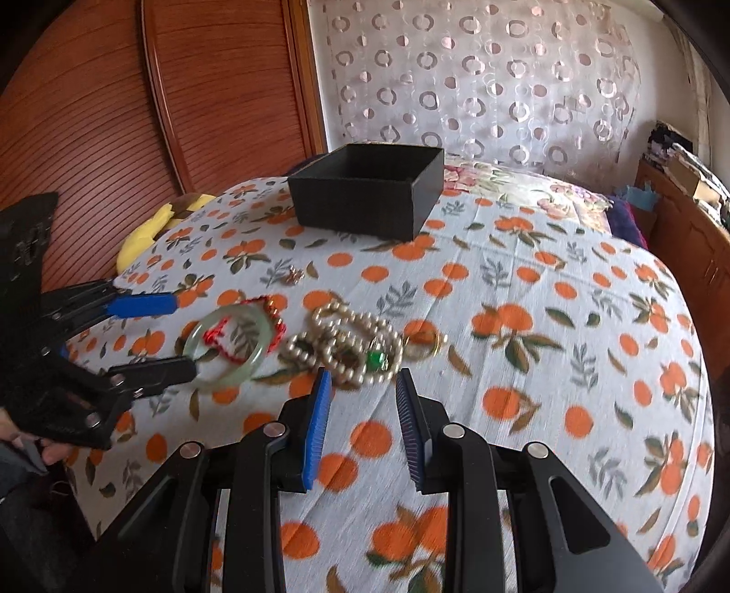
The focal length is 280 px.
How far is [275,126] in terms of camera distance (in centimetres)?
100.3

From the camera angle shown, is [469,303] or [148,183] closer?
[469,303]

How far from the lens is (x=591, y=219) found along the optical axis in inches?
29.73

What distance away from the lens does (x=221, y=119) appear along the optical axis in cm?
75.6

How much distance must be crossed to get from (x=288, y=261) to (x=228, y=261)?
0.235 ft

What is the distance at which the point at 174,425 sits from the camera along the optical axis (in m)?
0.139

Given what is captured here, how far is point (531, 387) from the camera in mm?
136

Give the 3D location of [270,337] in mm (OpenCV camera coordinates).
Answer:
(-63, 20, 183)

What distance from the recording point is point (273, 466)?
62 millimetres

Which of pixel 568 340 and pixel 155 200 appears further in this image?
pixel 155 200

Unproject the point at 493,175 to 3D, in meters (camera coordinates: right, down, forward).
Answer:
(0.548, -0.557, 1.004)

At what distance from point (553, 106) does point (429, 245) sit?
1.960 metres

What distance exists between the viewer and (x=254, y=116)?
883mm

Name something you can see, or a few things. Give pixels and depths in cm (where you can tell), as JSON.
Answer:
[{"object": "wooden wardrobe", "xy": [136, 114]}, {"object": "green stone", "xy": [377, 358], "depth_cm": 15.2}]

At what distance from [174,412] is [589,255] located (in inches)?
14.76

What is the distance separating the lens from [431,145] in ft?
5.917

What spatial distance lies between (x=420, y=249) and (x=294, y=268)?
4.25 inches

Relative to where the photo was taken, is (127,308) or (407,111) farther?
(407,111)
